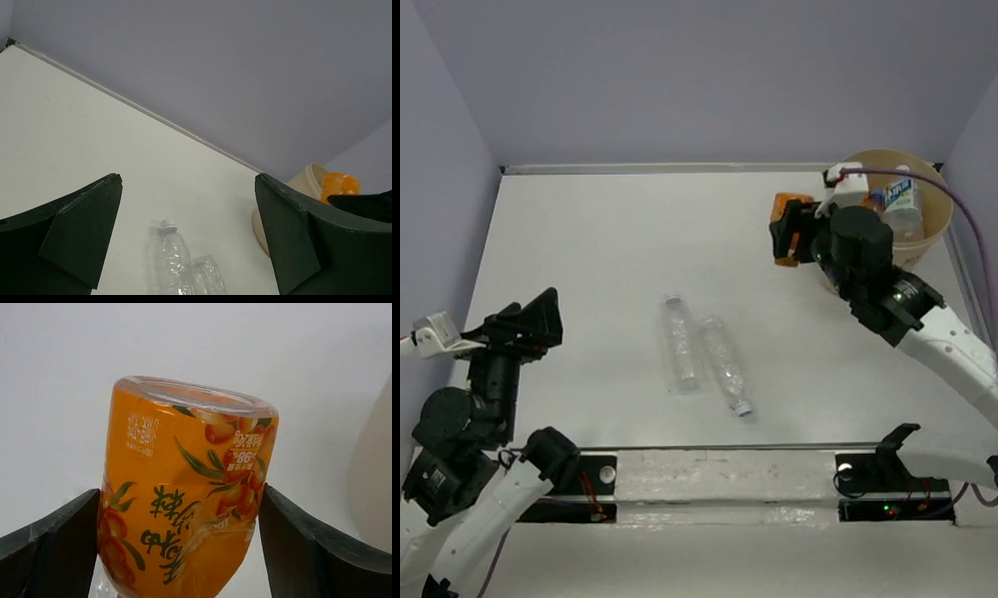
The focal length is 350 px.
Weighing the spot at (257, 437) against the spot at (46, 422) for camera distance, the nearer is the spot at (257, 437).
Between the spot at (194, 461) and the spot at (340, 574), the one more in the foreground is the spot at (340, 574).
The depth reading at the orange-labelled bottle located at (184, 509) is 11.0 centimetres.
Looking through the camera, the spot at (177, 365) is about 54.1 centimetres away.
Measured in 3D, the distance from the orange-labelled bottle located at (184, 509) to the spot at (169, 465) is 1.6 centimetres.
